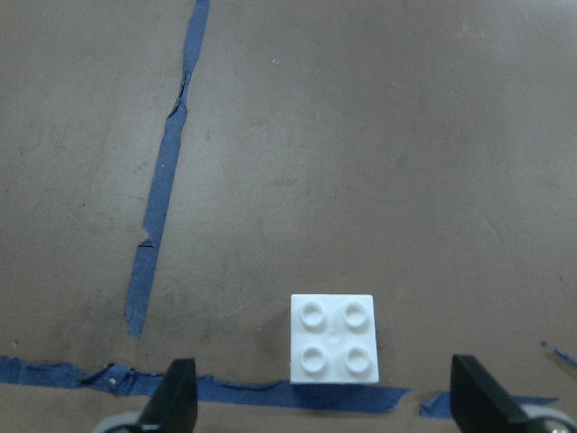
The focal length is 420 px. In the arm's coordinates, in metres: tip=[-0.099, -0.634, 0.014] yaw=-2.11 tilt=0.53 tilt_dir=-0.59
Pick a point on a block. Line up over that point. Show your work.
Block: at (334, 338)
Where the gripper would land: (322, 370)
Error right in the picture ≈ 0.005 m
Error up in the picture ≈ 0.010 m
Picture right, in the arm's axes = (cos(yaw), sin(yaw)) = (cos(-2.11), sin(-2.11)) = (-0.513, -0.858)
Picture up, in the arm's axes = (-sin(yaw), cos(yaw)) = (0.858, -0.513)
Move = error right · picture right + error up · picture up = 0.005 · (-0.513, -0.858) + 0.010 · (0.858, -0.513) = (0.006, -0.009) m
Target = tip + move = (-0.099, -0.634) + (0.006, -0.009) = (-0.093, -0.643) m
Distance to move = √(0.006² + (-0.009)²) = 0.011 m
Lined up already (within 0.02 m)? 0.011 < 0.02, so yes
